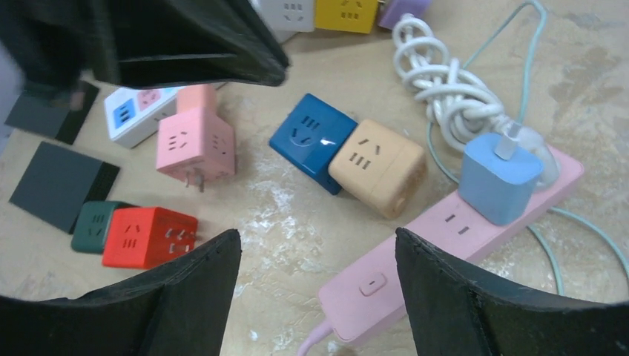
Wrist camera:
[request] Is it true that the pink socket cube seen at 195,135 is anywhere but the left half of the image?
[reply] no
[request] Suppose the image is a map with north at the top. Is the pink power strip north of the pink socket cube seen at 195,135?
[reply] no
[request] To get the pink power strip sliding toward the pink socket cube seen at 195,135, which side of it do I hit, right or left, camera view?
[reply] right
[request] Adding atmospheric haze in post, where far objects fade toward gray, which of the pink socket cube seen at 195,135 or the pink power strip would fade more toward gray?
[reply] the pink socket cube
[request] If a cord tied at the lens exactly reached the pink power strip, would it be too short for the pink socket cube seen at 195,135?
[reply] yes
